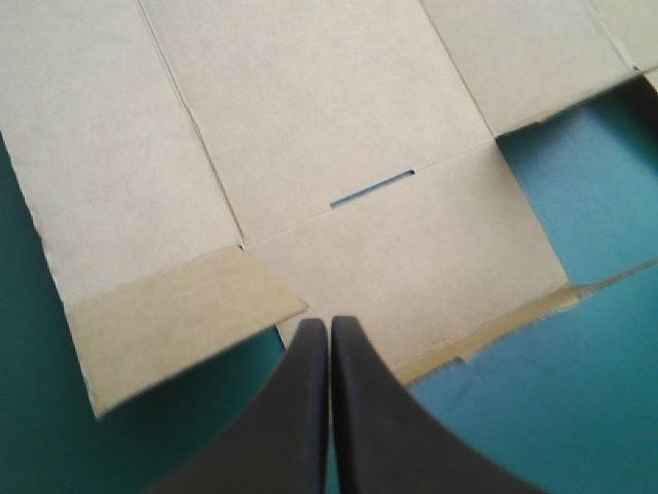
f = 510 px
Query: Estimate the distance between the camera and the spot at pixel 634,439. No need to be exact.
Result: Close to 30 cm.
Query: Estimate the distance between the camera and the spot at pixel 375,119. No need to be exact.
Result: Close to 33 cm.
Query: Estimate the distance between the camera and the spot at pixel 415,177. No need to be exact.
Result: Close to 32 cm.
